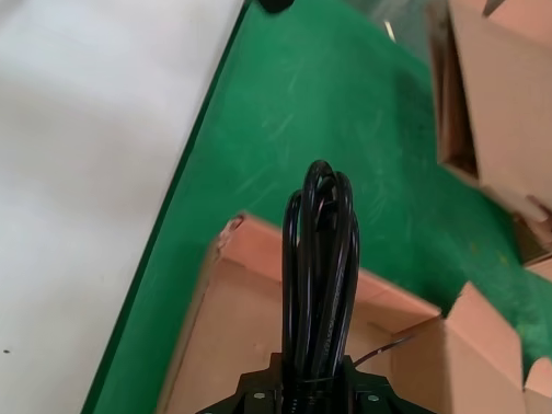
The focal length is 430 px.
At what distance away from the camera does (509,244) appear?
54.9 centimetres

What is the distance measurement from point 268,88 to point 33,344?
31.5cm

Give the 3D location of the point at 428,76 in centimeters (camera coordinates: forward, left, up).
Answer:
(67.2, -24.3, 20.8)

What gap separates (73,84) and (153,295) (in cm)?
18.0

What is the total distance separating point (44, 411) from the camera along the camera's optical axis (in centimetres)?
23.3

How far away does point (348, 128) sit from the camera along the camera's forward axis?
48.8 centimetres

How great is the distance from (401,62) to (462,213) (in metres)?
0.257

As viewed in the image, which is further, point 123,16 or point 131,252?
point 123,16

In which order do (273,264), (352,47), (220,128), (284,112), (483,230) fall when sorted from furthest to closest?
(352,47)
(483,230)
(284,112)
(220,128)
(273,264)

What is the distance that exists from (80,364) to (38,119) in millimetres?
173

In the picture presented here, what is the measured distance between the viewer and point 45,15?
35.6cm

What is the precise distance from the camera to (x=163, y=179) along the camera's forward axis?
343 mm

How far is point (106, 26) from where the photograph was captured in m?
0.386

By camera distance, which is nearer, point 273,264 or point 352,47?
point 273,264

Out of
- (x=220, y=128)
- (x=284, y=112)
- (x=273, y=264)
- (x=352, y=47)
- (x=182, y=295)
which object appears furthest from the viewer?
(x=352, y=47)

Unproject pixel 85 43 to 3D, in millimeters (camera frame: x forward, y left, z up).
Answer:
(366, 158, 136)

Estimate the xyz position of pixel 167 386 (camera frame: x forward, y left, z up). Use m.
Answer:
(0.244, 0.062, -0.102)

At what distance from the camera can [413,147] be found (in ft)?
1.770

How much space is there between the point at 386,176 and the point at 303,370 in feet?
1.216

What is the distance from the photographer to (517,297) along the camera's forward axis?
0.497m

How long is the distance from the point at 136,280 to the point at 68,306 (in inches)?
1.69

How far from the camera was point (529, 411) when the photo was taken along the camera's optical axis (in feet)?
1.332

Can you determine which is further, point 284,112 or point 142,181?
point 284,112
